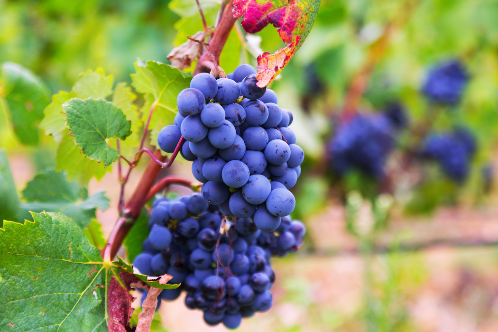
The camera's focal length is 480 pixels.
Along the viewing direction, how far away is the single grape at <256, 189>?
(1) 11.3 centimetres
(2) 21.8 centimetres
2
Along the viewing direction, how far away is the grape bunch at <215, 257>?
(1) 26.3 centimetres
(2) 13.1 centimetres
1
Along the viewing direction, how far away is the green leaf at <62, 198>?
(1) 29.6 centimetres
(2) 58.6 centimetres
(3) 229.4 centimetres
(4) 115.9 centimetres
1
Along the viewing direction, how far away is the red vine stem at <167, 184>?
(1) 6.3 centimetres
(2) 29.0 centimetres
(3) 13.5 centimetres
2
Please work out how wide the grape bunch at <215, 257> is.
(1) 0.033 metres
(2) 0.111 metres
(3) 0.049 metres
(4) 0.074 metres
4
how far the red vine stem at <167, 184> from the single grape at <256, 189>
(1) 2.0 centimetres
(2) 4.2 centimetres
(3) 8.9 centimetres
3
